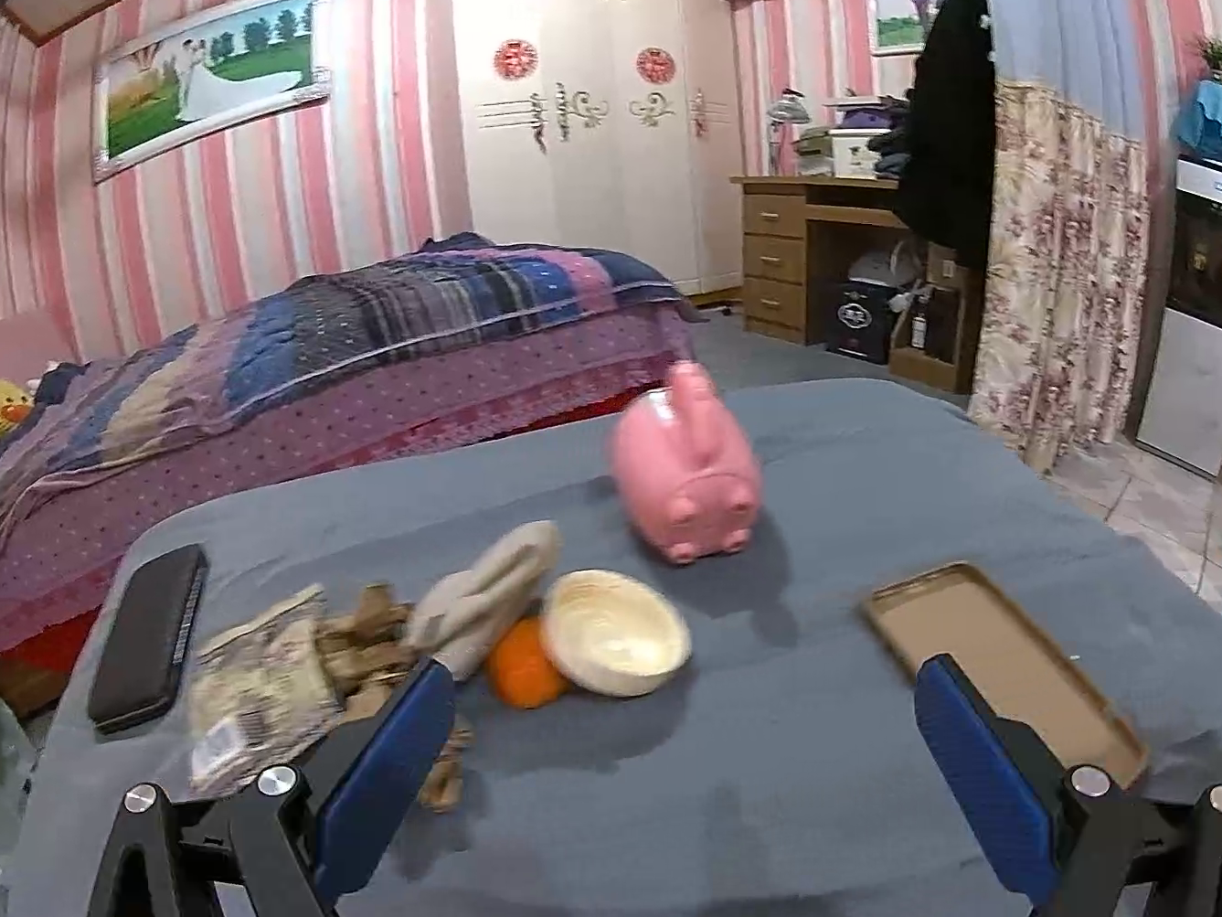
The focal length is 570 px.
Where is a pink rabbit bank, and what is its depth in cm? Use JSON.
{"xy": [687, 483], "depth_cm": 26.9}
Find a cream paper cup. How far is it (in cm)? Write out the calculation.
Pixel: (619, 629)
Opposite edges: (549, 589), (671, 677)
Size in pixels = √((671 - 549)² + (677 - 589)²) = 150 px
Actual size ≈ 6.1 cm
Depth = focal length × actual size / size in pixels = 570 × 6.1 / 150 = 23.2 cm
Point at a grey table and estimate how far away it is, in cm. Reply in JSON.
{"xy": [683, 803], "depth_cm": 18.1}
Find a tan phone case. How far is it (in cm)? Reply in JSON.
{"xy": [1003, 666], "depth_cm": 21.6}
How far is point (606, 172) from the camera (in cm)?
236.2
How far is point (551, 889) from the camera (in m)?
0.152
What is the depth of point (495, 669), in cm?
22.0
